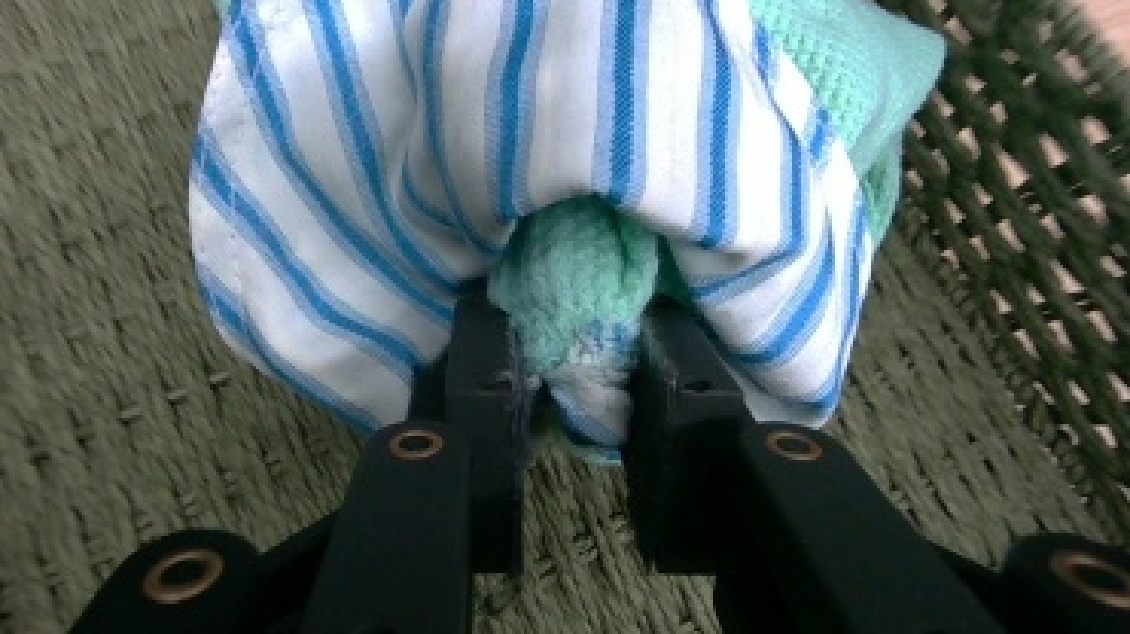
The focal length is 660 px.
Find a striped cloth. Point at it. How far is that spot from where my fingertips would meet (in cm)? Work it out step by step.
Where the fingertips would meet: at (565, 336), depth ≈ 11.2 cm
Striped cloth: at (467, 77), depth ≈ 7.8 cm
Ahead = object depth - fingertip depth = 7.8 - 11.2 = -3.4 cm
Right of the fingertips ≈ -1.5 cm
Down from the fingertips ≈ -3.3 cm
Total distance = √(ahead² + right² + down²) = √((-3.4)² + (-1.5)² + (-3.3)²) = 5.0 cm
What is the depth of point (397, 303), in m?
0.099
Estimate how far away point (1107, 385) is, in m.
0.157
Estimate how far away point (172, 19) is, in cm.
18.5
